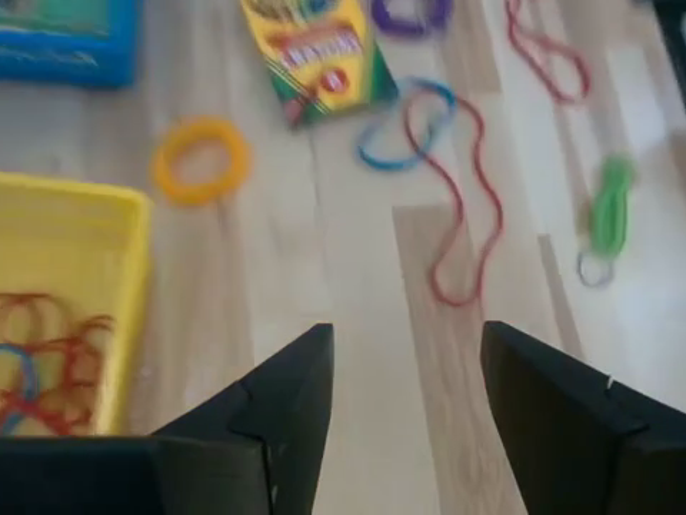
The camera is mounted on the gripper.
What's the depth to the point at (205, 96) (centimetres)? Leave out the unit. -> 27.9
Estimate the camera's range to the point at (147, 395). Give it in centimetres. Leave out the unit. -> 23.8
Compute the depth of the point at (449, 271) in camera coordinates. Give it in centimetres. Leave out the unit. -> 27.2
